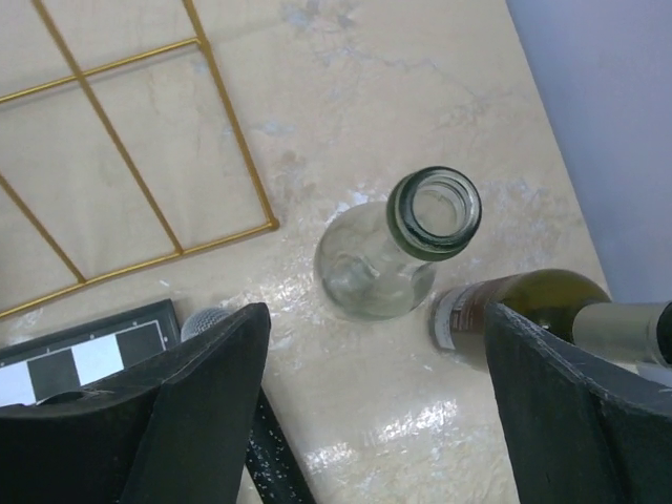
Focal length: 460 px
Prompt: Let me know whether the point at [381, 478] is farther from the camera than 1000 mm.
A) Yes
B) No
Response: B

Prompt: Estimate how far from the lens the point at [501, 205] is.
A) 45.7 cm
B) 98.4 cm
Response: A

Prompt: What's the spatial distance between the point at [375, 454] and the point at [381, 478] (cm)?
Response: 2.3 cm.

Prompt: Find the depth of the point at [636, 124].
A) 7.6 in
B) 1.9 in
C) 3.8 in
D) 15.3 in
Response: D

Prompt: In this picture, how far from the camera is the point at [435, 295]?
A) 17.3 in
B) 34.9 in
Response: A

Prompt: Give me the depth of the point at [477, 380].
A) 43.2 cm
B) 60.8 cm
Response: A

